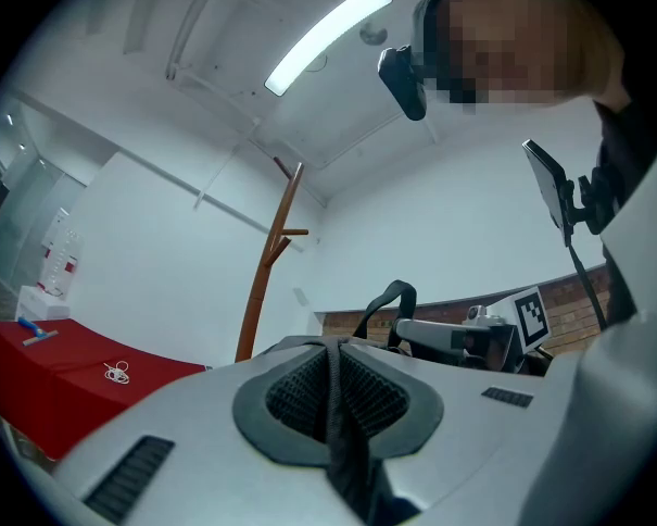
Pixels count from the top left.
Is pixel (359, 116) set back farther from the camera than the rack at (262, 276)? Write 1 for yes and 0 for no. 1
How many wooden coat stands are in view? There is one wooden coat stand.
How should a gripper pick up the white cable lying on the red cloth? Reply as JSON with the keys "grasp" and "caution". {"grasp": "pinch the bundled loops together from above", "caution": "lift gently so the cable does not tangle or drag the cloth"}
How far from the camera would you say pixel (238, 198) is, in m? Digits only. 1.51
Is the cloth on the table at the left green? No, the cloth is red.
